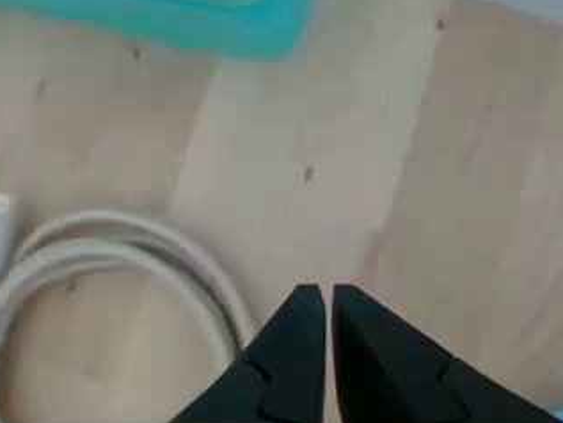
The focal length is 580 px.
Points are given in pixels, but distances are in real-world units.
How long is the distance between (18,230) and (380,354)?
0.768 feet

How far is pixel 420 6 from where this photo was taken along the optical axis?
24.7 centimetres

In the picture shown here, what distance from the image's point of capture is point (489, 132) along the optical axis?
0.24m

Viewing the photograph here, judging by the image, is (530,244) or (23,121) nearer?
(530,244)

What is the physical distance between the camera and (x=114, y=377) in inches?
9.90

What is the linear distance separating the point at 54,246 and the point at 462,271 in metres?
0.17

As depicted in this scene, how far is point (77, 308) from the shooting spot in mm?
258

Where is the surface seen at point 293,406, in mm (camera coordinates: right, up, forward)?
(1, -21, 63)

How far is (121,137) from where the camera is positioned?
265 millimetres

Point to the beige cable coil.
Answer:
[109,290]

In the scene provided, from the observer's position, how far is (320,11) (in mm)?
254

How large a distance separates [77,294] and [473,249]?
17.3 cm

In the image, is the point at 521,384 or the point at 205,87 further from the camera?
the point at 205,87

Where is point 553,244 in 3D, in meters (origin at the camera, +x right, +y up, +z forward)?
(0.107, -0.013, 0.227)

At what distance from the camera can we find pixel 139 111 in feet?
0.87

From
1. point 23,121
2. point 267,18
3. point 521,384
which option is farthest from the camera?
point 23,121

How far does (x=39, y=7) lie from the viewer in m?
0.27

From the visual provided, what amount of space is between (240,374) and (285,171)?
0.18 m
